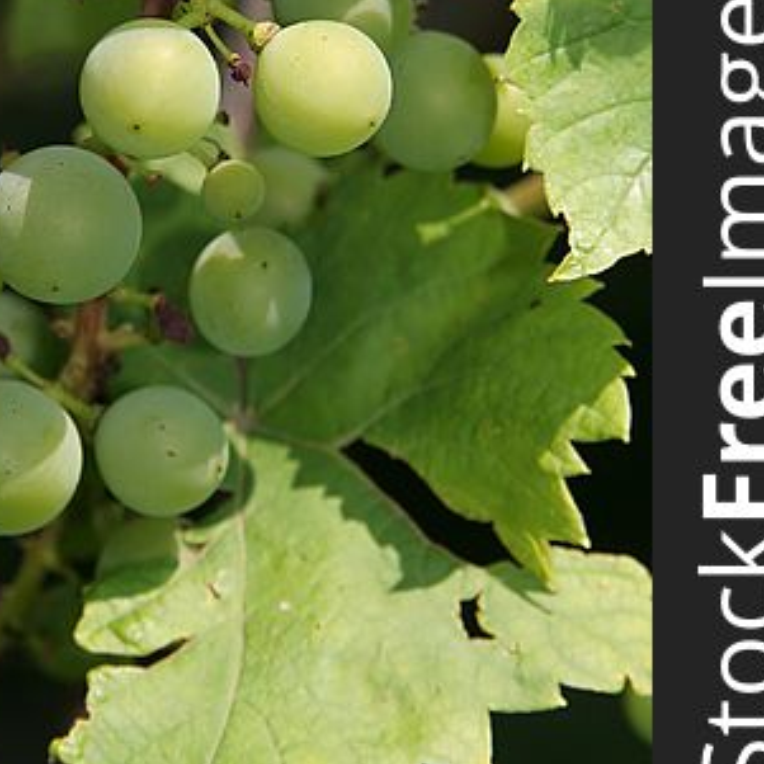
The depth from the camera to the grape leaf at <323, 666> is 29 cm.
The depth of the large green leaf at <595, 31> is 29 cm.
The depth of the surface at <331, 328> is 31 cm.
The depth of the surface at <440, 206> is 31 cm.
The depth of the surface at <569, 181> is 28 cm.
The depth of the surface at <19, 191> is 27 cm.
